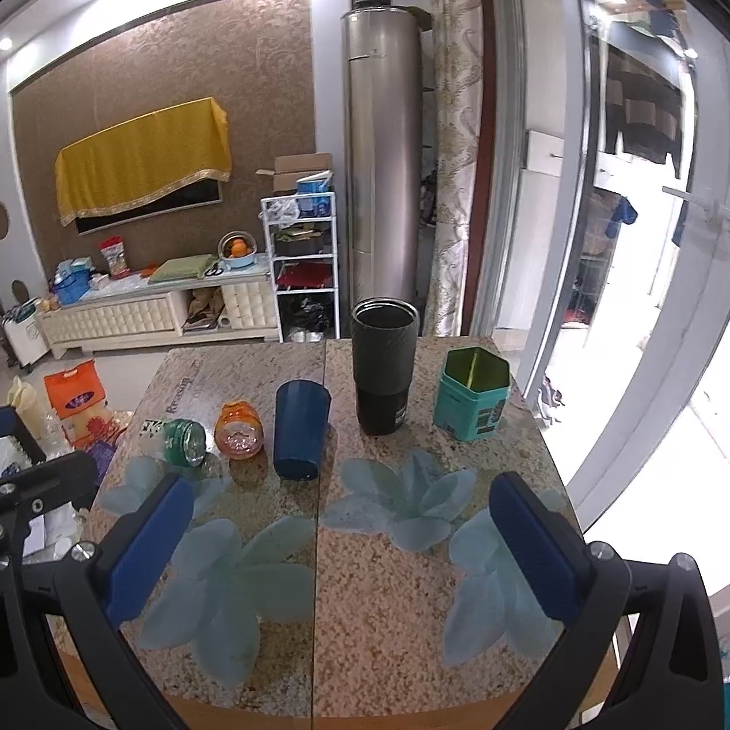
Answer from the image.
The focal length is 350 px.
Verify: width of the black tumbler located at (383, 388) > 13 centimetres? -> No
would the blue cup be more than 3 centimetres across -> Yes
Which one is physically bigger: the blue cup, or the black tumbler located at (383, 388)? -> The black tumbler
